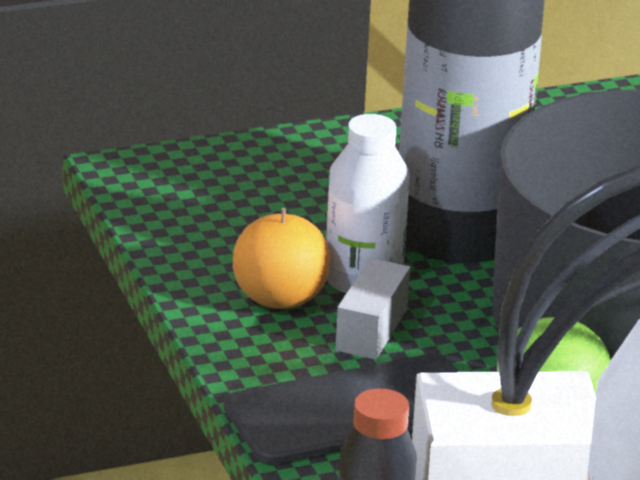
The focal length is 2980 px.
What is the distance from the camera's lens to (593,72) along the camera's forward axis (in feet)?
13.643

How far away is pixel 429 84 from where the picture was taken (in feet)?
6.325

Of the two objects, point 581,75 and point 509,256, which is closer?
point 509,256

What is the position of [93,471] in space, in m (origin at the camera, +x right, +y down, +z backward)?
(-0.250, 0.256, -3.289)

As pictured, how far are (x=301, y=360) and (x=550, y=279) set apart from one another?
167mm

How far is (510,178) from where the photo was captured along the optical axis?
1853 mm

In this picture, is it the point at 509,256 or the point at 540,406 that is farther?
the point at 509,256

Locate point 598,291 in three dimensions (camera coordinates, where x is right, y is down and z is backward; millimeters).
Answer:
(153, 28, -1638)

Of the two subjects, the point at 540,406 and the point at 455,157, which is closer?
the point at 540,406

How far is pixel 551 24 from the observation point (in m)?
4.281

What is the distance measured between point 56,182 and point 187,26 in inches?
8.40

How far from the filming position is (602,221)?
2005 millimetres

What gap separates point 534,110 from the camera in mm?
1931

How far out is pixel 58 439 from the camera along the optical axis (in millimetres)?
3247

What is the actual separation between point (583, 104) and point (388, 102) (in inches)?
82.95

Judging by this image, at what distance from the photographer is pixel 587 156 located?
1976 millimetres

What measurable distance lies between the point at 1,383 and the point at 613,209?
4.296 ft

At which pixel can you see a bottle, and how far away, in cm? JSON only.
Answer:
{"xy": [366, 201], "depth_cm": 190.8}
